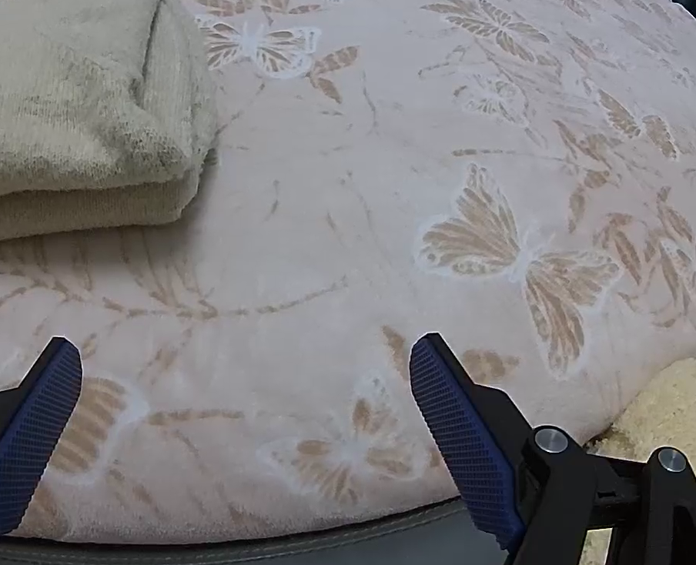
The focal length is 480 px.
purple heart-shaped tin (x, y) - not in this picture
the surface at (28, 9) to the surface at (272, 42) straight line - 19 cm
